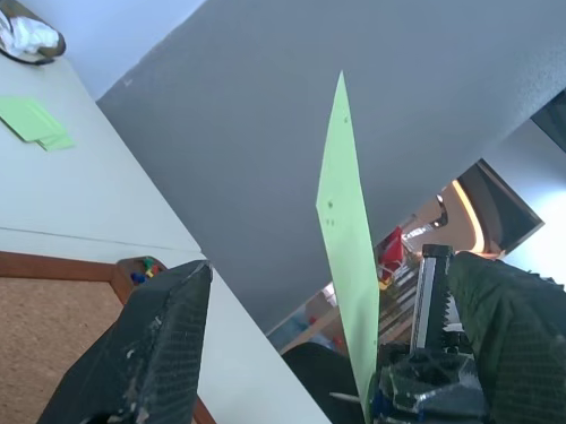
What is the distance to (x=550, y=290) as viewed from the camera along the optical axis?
0.255 ft

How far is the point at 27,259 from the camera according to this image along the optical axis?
0.312 m

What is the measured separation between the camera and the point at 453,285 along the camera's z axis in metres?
0.106

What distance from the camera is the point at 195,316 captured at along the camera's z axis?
9.0 cm

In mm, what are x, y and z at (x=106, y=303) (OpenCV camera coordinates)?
(-144, 76, 364)

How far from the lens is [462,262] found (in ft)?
0.332

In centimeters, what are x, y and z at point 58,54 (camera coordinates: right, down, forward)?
(-38.5, -26.9, 78.1)

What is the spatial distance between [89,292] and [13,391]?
13.2cm

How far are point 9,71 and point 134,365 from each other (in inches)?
27.79

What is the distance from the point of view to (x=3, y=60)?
644 millimetres

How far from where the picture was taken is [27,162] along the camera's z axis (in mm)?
492

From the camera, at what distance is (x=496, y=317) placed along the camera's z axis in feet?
0.253

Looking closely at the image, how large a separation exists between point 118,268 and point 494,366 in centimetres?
36.4

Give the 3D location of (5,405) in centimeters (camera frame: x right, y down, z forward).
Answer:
(-13.9, 9.7, 21.9)

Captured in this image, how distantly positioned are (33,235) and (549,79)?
1.011 meters

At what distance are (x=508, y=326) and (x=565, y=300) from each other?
0.012m

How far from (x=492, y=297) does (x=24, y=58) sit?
2.660ft

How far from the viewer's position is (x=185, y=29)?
1002 millimetres
